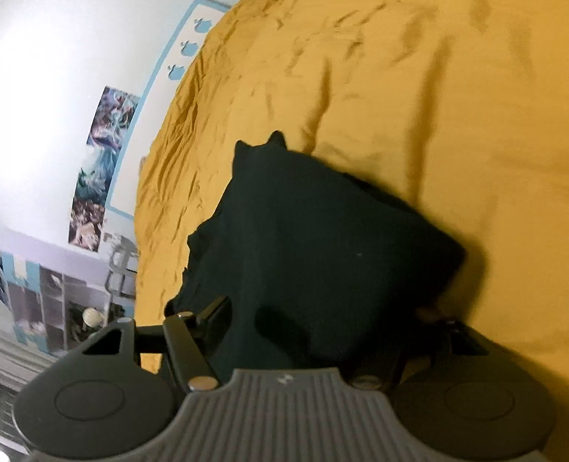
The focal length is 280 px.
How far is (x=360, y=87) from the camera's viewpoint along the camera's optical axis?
0.685 feet

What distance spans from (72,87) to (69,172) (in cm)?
60.4

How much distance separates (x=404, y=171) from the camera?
6.12 inches

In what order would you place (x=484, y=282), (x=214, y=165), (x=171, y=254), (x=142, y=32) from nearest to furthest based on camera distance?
(x=484, y=282) → (x=214, y=165) → (x=171, y=254) → (x=142, y=32)

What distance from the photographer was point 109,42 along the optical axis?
1.192 m

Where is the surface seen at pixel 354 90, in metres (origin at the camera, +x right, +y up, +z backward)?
(0.059, 0.122, -0.217)

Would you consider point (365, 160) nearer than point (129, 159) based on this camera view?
Yes

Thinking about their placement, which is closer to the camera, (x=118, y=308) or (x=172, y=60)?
(x=172, y=60)

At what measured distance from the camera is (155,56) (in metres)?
1.346

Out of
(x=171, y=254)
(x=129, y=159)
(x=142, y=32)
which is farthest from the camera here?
(x=129, y=159)

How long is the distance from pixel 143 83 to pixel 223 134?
118.9 cm

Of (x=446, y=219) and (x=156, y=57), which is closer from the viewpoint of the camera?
(x=446, y=219)

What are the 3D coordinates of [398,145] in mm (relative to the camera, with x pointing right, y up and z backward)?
(71, 54, -161)

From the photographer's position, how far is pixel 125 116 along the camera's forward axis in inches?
59.00

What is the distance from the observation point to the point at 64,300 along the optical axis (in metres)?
1.758

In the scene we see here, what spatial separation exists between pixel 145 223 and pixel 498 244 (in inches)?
62.66

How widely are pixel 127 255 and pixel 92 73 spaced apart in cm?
127.1

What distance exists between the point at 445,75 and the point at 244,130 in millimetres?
414

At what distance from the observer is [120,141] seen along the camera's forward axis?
1.568 m

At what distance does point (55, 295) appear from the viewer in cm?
169.8

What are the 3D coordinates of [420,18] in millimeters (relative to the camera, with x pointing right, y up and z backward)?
(104, 167, -152)

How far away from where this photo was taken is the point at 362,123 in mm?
197
